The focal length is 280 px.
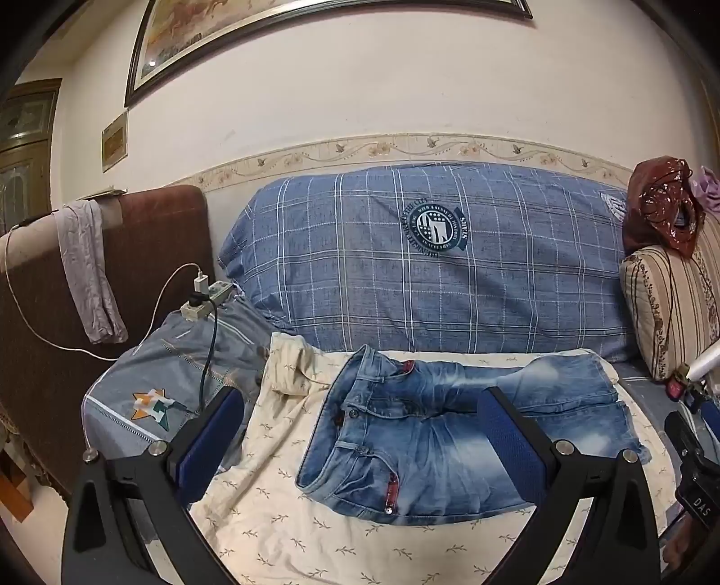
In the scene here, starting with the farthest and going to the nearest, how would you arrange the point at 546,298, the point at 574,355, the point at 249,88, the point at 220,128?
the point at 220,128 → the point at 249,88 → the point at 546,298 → the point at 574,355

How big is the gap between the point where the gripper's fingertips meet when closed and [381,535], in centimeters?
28.9

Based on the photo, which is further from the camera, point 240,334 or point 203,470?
point 240,334

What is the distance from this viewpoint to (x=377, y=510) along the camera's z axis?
28.8cm

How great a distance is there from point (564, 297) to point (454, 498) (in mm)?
528

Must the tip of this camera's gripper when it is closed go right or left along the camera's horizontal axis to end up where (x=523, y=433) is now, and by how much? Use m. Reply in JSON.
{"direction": "right", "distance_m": 0.055}

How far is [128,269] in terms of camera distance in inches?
23.31

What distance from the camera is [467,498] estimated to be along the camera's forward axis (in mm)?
284

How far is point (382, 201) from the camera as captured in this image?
24.28 inches

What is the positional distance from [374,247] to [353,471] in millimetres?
469

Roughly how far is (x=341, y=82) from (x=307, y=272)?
68.8cm

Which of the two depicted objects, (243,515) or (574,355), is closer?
(243,515)

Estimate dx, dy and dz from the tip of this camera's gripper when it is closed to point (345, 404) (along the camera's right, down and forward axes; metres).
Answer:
(-0.023, 0.131, 0.332)

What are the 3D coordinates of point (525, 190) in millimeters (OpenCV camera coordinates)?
(421, -301, 557)

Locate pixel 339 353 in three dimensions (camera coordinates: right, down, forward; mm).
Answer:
(-45, 103, 648)

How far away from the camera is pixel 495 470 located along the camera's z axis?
0.316 meters

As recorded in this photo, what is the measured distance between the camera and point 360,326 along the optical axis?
0.639m

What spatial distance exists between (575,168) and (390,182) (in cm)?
71.8

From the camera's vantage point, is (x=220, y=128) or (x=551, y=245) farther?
(x=220, y=128)

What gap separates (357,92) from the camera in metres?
0.714

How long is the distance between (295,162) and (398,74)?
0.476 m

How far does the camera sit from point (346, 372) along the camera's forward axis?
0.543 meters

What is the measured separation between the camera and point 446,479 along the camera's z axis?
31.2cm

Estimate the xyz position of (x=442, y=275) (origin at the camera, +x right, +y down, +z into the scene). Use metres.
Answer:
(0.187, -0.077, 0.599)

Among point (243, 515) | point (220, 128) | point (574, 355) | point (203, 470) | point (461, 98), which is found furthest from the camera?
point (220, 128)

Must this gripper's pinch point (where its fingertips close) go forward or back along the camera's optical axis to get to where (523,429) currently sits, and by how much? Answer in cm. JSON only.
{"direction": "back", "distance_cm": 5.6}

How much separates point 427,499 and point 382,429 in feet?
0.467
